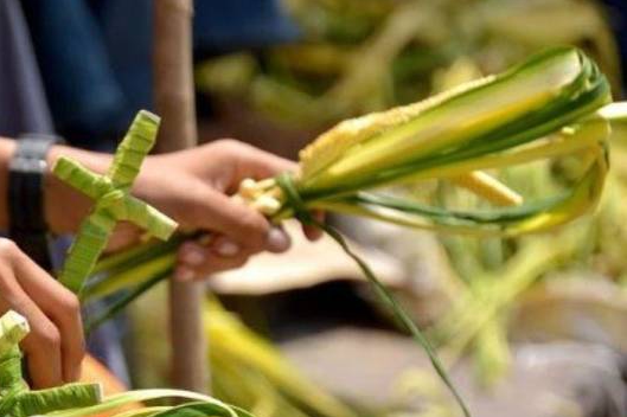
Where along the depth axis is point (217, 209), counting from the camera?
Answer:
1193 millimetres
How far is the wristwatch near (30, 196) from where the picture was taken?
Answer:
1221 millimetres
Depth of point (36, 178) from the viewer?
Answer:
1218 millimetres
